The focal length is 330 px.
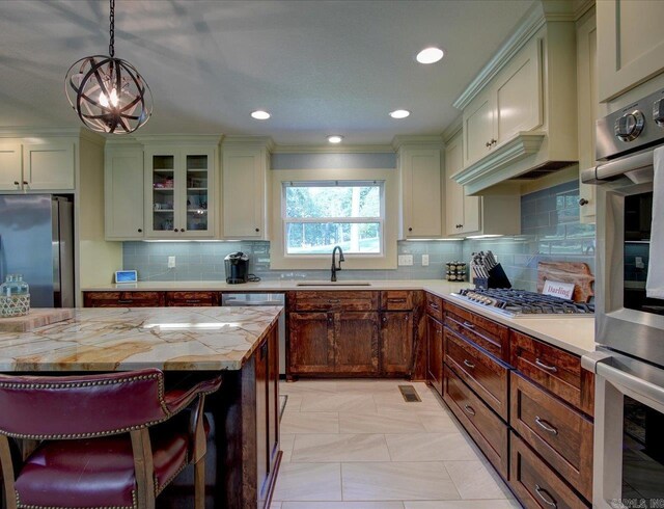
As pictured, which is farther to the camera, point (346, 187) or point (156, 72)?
point (346, 187)

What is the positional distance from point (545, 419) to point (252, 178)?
3.05m

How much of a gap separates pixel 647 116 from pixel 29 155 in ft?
14.3

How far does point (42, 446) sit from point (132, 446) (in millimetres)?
349

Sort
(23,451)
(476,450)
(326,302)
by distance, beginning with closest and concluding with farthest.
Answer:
(23,451) → (476,450) → (326,302)

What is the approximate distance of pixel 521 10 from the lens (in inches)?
66.0

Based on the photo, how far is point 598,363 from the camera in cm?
101

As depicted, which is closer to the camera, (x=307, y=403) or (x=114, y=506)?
(x=114, y=506)

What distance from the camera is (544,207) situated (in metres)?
2.32

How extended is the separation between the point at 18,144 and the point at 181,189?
1.50 meters

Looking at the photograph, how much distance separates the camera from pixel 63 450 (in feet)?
3.18

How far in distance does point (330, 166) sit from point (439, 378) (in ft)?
7.84

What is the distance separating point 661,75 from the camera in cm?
86

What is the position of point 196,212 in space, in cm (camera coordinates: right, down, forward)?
(-141, -44, 342)

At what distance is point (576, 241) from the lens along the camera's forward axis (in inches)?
79.9

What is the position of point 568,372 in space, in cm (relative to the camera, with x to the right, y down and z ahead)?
(87, 44, 122)

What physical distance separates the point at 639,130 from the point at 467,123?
1843 mm

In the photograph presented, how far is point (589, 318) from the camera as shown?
1.61 m

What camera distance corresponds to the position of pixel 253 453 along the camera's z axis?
4.14ft

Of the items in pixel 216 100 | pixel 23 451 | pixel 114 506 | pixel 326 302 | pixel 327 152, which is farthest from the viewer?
pixel 327 152

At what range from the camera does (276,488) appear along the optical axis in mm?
1746

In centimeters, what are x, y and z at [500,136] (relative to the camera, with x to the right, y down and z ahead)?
(107, -75, 209)

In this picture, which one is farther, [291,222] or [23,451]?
[291,222]
